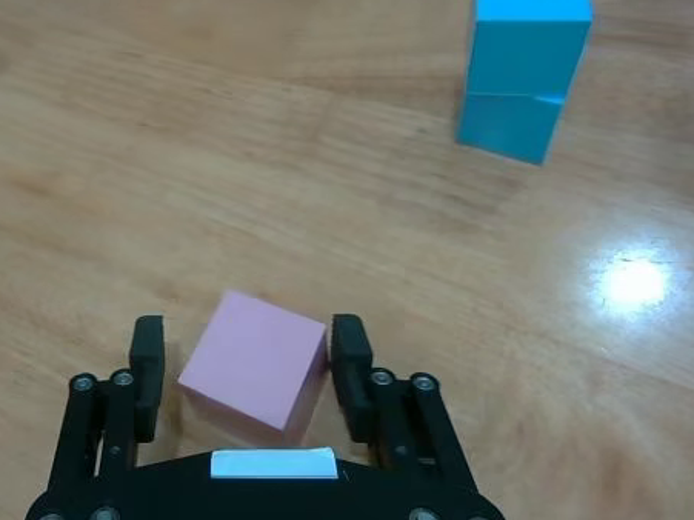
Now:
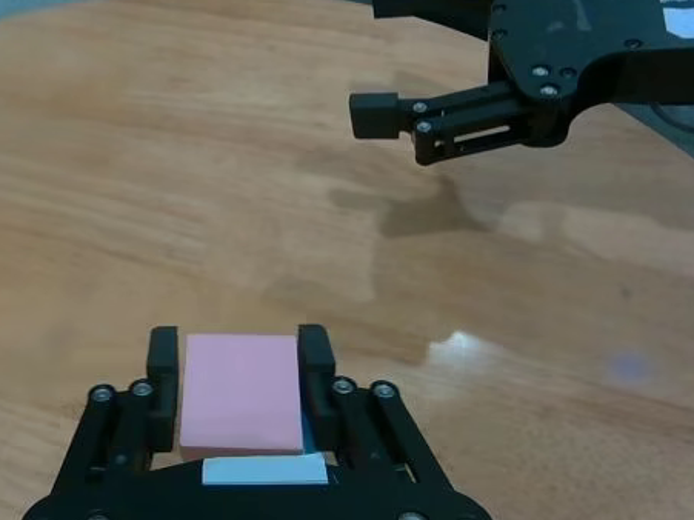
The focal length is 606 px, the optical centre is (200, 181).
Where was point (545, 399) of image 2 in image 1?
out of view
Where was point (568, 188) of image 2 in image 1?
out of view
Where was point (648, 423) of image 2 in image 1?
out of view
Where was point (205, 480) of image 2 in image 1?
on the gripper
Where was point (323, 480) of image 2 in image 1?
on the gripper
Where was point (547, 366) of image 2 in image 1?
out of view
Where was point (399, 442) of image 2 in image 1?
on the gripper
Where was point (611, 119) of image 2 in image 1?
out of view
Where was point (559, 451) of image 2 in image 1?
out of view
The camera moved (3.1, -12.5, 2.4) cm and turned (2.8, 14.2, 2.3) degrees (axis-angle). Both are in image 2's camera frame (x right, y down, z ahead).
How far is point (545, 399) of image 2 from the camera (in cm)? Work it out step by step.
In image 1: out of view, so can't triangulate
Depth: about 23.6 cm
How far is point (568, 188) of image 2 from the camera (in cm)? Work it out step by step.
In image 1: out of view, so can't triangulate
Depth: about 30.1 cm
